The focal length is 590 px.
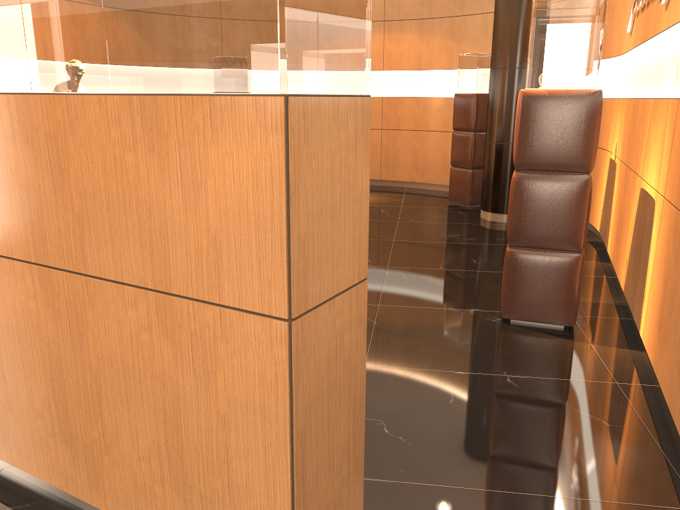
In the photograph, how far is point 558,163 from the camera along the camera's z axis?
354 cm

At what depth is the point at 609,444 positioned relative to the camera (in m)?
2.55

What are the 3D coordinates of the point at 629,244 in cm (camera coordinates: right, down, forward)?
(204, -7, 414)

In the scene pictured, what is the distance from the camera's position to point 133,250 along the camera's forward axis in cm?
160

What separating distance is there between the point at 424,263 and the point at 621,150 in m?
1.93

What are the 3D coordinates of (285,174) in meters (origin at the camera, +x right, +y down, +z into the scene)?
(-0.12, -0.18, 1.30)

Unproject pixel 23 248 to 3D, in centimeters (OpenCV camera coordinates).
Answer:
(-100, -2, 185)

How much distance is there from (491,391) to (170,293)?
6.49 ft

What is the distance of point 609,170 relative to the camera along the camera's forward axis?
5754 mm

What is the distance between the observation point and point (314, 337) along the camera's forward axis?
1494 millimetres

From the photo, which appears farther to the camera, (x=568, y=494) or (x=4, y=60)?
(x=568, y=494)

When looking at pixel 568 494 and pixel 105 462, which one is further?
pixel 568 494

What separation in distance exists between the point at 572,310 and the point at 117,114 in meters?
3.09

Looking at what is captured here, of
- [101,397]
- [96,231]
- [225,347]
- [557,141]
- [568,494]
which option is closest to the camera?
[225,347]

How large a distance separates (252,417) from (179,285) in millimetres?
391

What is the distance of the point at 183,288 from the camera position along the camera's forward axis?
154 cm

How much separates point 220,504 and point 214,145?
100 cm

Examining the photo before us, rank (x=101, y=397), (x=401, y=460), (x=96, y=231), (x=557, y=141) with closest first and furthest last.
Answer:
(x=96, y=231), (x=101, y=397), (x=401, y=460), (x=557, y=141)

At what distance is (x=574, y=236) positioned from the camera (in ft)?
11.9

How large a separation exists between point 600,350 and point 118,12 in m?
3.15

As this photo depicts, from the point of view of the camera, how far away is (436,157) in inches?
367

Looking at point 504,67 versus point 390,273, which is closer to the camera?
point 390,273

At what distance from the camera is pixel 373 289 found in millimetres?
4571
